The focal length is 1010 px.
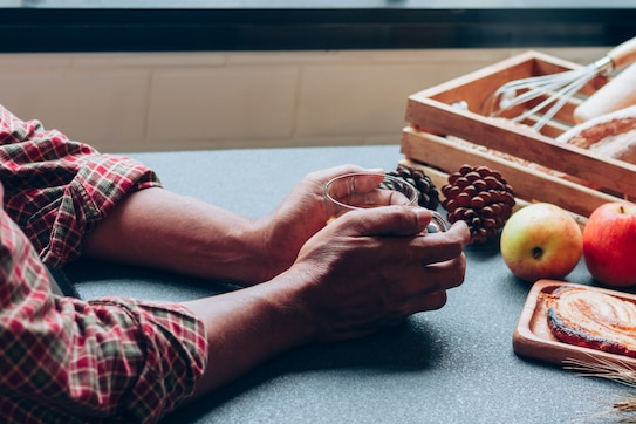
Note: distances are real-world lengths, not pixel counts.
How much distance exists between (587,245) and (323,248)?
0.37 meters

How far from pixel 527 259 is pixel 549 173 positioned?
20 cm

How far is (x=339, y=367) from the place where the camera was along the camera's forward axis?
3.32 feet

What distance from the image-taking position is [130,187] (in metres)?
1.22

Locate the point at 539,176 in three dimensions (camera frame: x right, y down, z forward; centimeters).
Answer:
(30, -5, 135)

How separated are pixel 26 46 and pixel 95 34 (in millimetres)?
120

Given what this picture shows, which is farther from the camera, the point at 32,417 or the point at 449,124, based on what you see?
the point at 449,124

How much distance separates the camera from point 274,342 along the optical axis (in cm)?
100

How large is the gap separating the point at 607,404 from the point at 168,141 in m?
1.15

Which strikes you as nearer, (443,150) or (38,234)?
(38,234)

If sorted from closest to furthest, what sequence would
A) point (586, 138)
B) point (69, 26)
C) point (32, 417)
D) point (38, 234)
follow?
point (32, 417) → point (38, 234) → point (586, 138) → point (69, 26)

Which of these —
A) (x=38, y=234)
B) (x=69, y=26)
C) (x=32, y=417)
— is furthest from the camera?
(x=69, y=26)

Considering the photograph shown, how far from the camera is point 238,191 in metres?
1.40

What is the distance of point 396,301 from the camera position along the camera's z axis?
1.07 meters

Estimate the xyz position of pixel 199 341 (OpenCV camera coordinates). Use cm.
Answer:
(-11, 12, 93)

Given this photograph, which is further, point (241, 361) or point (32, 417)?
point (241, 361)

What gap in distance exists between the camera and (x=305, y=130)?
202 cm

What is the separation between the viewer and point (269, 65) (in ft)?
6.32

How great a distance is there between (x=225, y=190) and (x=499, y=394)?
0.55 meters

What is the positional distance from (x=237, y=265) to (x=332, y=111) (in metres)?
0.91

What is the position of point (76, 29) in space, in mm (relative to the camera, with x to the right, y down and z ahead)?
(-419, -316, 1764)

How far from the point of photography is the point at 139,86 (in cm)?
185

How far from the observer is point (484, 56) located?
6.86ft
